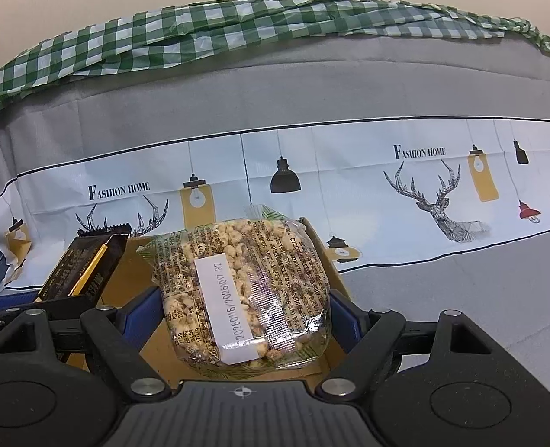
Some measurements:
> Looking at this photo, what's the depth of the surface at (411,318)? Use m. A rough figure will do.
0.38m
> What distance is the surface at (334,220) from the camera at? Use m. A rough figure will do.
0.58m
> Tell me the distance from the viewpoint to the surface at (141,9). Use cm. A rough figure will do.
58cm
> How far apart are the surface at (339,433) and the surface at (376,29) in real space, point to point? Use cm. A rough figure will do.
71cm
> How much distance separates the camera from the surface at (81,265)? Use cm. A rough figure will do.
15cm
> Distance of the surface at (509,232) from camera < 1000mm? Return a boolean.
true
